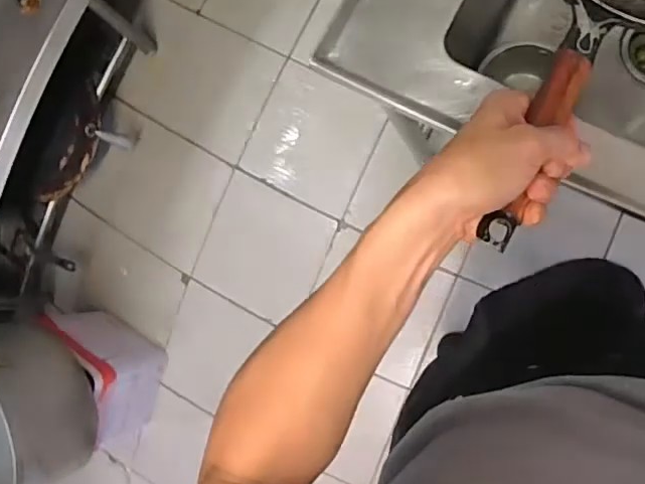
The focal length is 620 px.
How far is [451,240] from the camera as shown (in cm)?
38.2

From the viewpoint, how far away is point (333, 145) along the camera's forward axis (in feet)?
4.78

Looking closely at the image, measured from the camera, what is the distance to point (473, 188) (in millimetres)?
357

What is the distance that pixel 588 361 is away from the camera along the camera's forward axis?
0.51 metres

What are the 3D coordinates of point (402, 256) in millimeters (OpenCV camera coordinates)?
(48, 8, 374)

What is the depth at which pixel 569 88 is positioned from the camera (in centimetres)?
37.6

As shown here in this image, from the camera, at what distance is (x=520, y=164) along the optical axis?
35.0 cm

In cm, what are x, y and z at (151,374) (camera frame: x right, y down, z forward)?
(-43.2, 32.4, 144.4)

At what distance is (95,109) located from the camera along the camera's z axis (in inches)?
56.55

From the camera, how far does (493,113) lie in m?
0.37

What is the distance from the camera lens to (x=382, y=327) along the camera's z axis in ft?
1.27
